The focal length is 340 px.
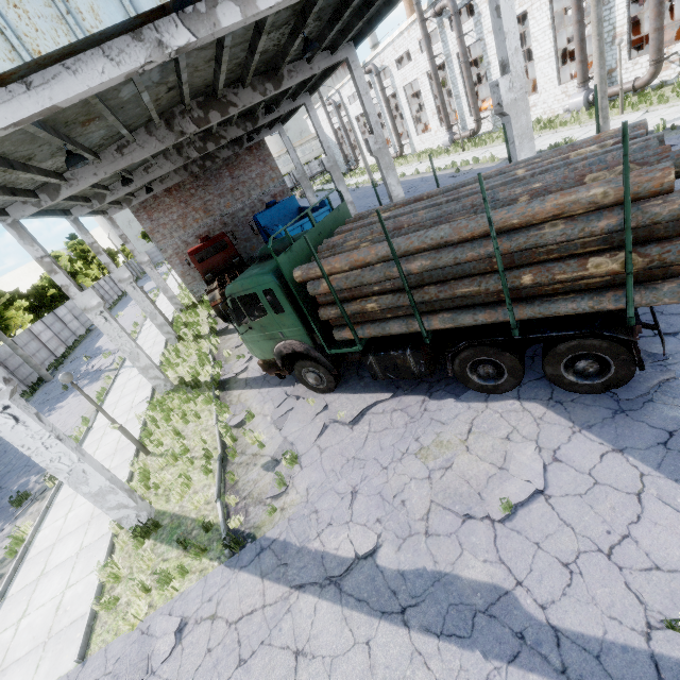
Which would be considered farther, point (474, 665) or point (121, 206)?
point (121, 206)

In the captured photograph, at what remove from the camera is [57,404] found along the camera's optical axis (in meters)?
20.1

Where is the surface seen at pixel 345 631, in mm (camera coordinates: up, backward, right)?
(-4001, -4664, 80)

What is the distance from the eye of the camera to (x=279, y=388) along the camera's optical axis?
10.6 m

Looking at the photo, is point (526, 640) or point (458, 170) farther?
point (458, 170)

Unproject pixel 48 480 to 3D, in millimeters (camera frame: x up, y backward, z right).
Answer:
(-4881, -11789, -10113)

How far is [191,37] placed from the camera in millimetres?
5629

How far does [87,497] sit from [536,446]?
30.1 ft

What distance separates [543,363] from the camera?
19.5 ft

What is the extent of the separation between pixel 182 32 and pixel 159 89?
16.2ft

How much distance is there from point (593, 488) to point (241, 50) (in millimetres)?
12810

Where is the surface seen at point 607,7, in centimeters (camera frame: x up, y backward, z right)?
(1917, -1962, 1542)

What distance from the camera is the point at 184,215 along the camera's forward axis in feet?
79.9

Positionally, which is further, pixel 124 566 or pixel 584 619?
pixel 124 566

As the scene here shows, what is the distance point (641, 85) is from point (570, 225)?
24.3m

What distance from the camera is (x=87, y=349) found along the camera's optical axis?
30547mm

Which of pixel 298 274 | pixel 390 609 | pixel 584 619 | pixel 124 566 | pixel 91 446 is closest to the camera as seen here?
pixel 584 619

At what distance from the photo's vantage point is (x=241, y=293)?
805cm

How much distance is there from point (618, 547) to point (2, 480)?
67.4 ft

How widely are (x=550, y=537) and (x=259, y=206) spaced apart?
86.9 feet

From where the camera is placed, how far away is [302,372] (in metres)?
9.14

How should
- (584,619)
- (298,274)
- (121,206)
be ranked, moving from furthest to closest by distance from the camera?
(121,206), (298,274), (584,619)

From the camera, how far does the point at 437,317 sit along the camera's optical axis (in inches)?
238
